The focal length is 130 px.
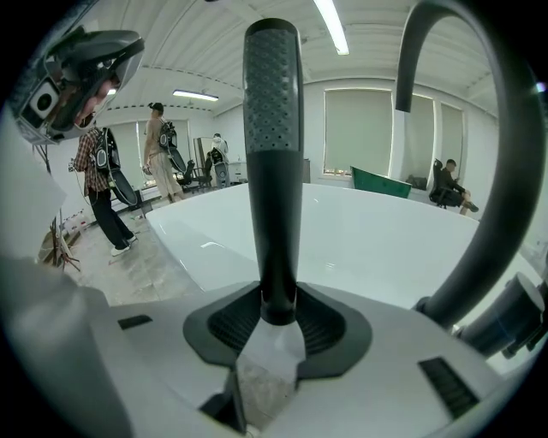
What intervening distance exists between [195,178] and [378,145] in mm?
5269

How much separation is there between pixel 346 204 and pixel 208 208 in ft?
2.30

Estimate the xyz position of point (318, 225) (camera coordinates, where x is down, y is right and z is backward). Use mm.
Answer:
(45, 259, -762)

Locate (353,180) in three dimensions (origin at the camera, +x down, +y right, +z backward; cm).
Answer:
(-81.8, 165.5, -249.1)

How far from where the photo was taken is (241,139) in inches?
161.51

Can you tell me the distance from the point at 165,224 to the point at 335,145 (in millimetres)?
3735

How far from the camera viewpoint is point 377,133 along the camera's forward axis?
2275 millimetres

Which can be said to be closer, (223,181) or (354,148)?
(354,148)

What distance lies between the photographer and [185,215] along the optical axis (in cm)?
43.1

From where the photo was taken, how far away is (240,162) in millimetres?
3983

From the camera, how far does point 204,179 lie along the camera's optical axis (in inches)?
146.73

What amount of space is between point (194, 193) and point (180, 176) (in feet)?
2.84

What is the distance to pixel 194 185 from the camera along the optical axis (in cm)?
433.1

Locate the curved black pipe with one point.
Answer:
(504,180)

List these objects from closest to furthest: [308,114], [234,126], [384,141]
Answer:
[384,141]
[308,114]
[234,126]

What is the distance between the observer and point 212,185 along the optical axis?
4301mm

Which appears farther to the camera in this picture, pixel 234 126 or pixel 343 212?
pixel 234 126

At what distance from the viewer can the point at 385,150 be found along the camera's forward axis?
91.00 inches
